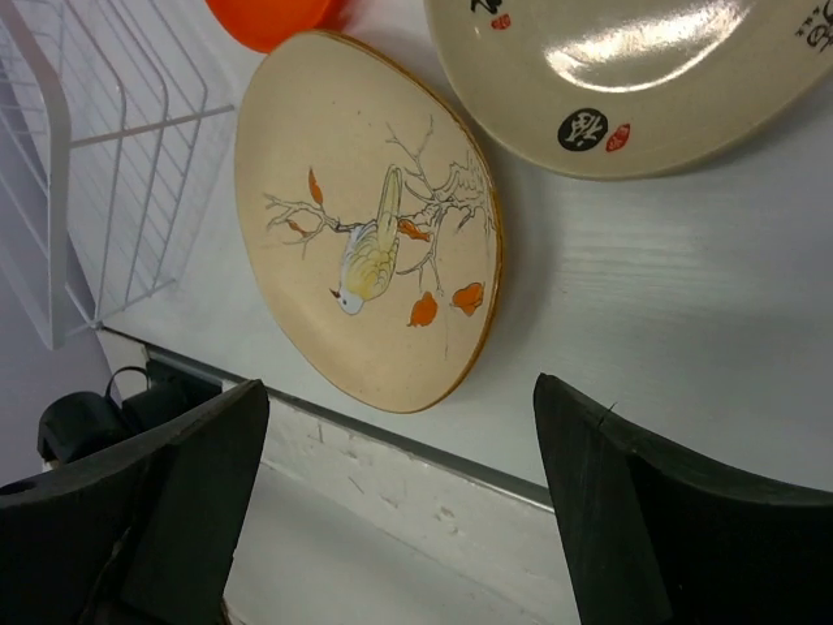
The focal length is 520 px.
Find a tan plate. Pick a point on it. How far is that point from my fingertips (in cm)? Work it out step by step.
Where the fingertips would meet: at (400, 383), depth ≈ 14.9 cm
Tan plate: at (368, 205), depth ≈ 27.8 cm
Ahead = object depth - fingertip depth = 27.8 - 14.9 = 12.9 cm
Right of the fingertips ≈ -2.2 cm
Down from the fingertips ≈ -7.9 cm
Distance = √(ahead² + right² + down²) = √(12.9² + (-2.2)² + (-7.9)²) = 15.3 cm
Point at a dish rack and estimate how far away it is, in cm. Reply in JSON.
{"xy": [143, 94], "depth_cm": 42.0}
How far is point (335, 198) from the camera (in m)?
0.295
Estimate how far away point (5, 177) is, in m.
0.676
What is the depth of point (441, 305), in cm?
26.4
